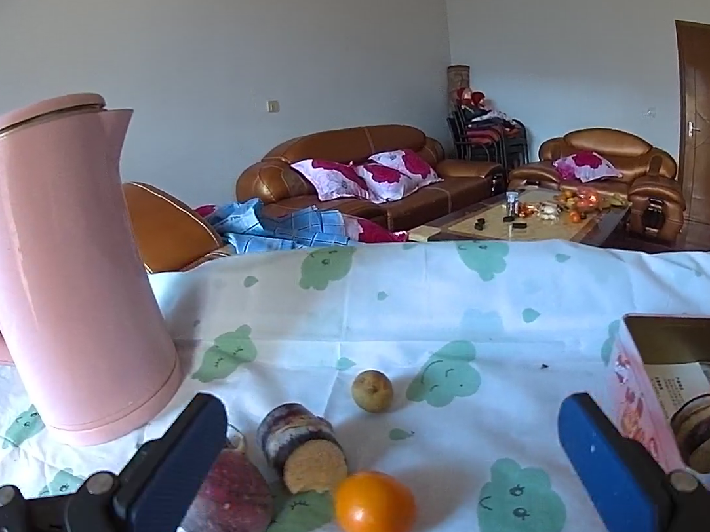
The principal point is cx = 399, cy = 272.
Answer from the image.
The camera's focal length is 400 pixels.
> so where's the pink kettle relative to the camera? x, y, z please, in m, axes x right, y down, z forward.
[-0.188, 0.057, 0.224]
